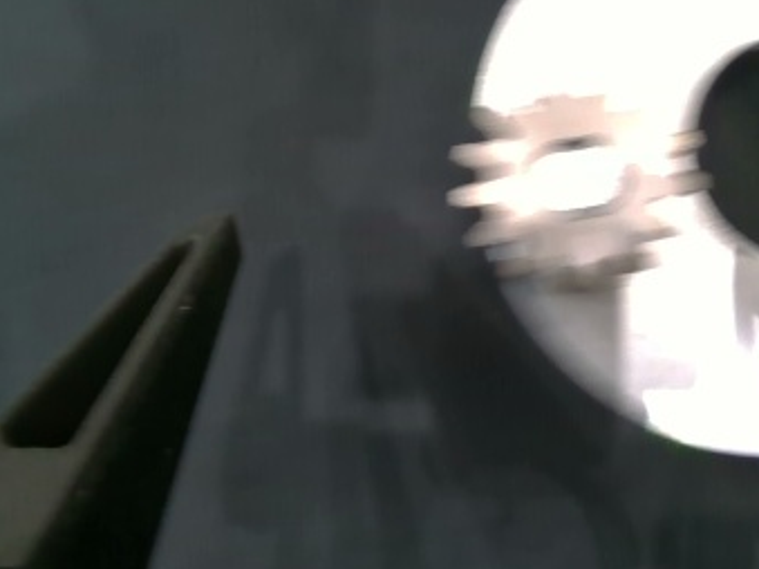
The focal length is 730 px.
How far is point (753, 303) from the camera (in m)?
0.163
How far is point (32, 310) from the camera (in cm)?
16.5
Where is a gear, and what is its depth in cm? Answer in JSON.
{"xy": [578, 166], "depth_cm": 14.9}
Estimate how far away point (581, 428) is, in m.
0.167
